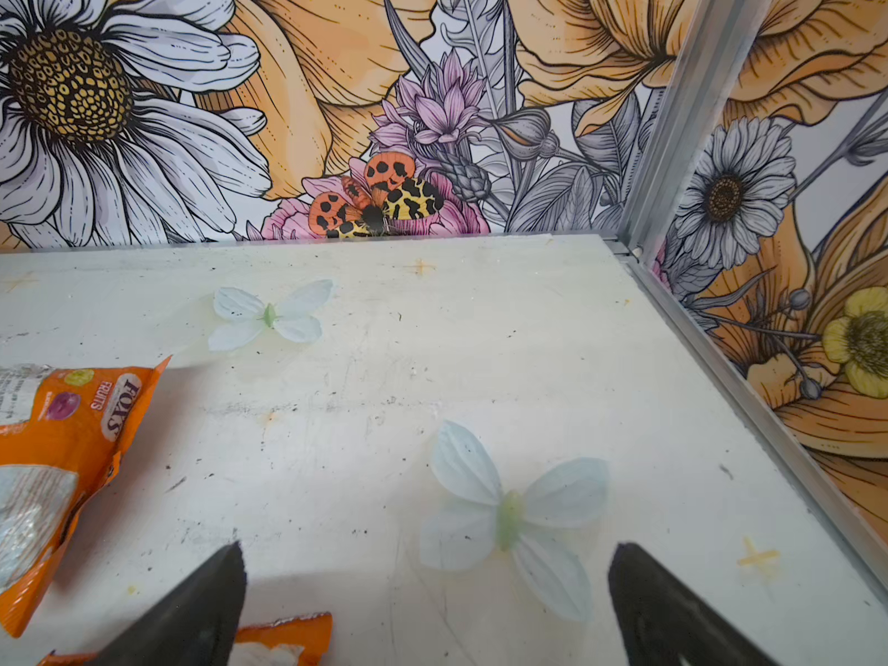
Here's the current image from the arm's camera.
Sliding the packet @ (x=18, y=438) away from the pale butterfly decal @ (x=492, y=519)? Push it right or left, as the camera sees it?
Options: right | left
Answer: left
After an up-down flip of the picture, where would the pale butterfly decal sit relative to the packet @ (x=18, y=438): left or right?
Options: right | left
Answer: right
